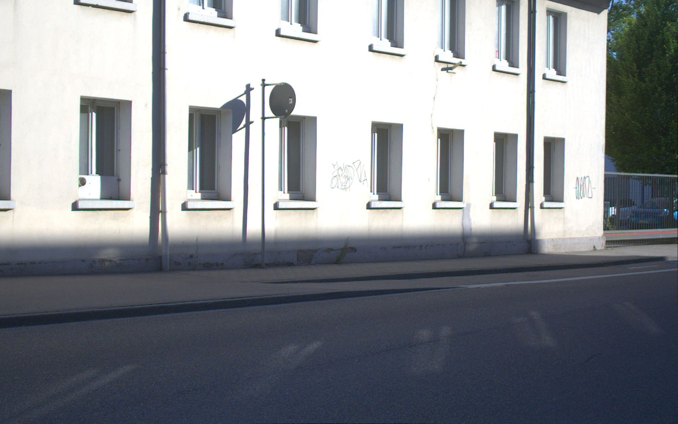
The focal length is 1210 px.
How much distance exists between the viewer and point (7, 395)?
863 cm

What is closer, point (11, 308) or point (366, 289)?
point (11, 308)

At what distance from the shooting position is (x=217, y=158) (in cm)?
2077

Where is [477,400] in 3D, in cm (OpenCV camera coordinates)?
(108, 145, 921)

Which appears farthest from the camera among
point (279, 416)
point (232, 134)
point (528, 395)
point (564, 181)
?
point (564, 181)

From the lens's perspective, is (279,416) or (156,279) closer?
(279,416)

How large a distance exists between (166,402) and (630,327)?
7.49 meters

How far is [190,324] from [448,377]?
3.95 m

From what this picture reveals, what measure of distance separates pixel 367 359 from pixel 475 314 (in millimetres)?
4218

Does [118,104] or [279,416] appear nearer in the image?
[279,416]

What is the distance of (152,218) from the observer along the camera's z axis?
18920 mm

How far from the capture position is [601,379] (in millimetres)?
10427

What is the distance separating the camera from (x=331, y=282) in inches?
757

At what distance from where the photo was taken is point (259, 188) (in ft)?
68.2

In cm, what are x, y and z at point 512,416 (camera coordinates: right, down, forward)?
(126, 149, 867)

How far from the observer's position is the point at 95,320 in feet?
42.8

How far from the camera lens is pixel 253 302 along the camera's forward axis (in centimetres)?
1502

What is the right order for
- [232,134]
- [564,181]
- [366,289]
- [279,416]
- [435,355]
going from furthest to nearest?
[564,181] → [232,134] → [366,289] → [435,355] → [279,416]

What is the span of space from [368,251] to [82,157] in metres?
6.96

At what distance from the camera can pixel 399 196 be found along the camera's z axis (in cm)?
2426

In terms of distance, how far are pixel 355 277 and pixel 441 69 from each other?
656 cm

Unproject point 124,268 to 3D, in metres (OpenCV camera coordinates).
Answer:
(-3.24, 0.91, 18.46)

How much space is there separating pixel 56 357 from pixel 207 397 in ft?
7.43
